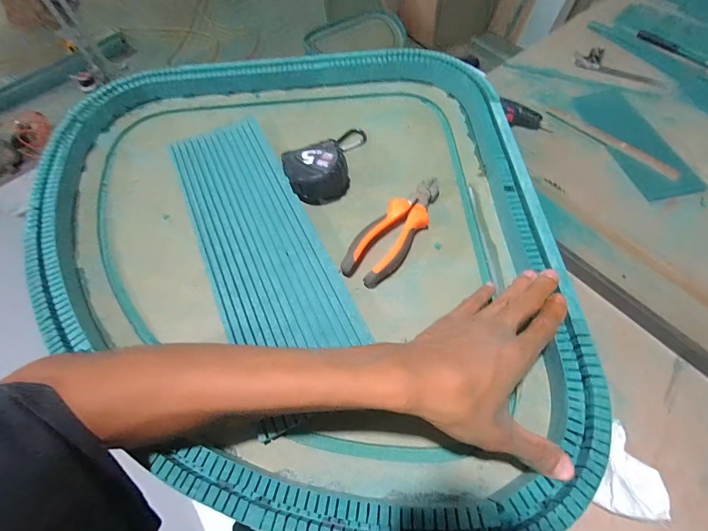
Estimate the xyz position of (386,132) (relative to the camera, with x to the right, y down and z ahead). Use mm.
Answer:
(45, -185, 473)

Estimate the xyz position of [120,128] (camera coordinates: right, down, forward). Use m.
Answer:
(-0.338, -0.199, 0.495)

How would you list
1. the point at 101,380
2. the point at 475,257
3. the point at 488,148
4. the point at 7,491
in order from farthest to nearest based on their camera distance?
the point at 488,148 > the point at 475,257 > the point at 101,380 > the point at 7,491

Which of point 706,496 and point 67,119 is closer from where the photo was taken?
point 67,119

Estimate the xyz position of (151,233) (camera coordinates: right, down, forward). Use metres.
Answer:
(-0.243, -0.039, 0.410)

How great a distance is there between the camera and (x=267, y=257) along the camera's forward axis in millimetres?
373

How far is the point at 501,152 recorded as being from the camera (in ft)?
1.33

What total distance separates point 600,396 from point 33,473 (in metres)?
0.38

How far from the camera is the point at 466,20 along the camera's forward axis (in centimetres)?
227.5

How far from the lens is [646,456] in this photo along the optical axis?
58.6cm

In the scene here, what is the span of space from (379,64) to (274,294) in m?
0.38

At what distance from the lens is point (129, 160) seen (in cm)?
47.2

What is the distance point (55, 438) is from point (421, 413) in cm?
22.1

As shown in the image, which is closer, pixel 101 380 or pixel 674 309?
pixel 101 380

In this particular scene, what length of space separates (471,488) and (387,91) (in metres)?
0.50

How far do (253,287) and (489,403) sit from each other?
0.24 meters

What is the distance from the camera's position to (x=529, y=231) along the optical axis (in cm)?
35.1

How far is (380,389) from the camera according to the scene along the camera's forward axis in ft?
0.72

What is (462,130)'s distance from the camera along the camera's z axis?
46.5cm

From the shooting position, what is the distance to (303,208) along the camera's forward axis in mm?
405

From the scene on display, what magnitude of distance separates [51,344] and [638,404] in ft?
2.90

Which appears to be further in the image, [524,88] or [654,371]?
[524,88]

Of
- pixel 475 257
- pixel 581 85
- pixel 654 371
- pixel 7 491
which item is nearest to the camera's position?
pixel 7 491
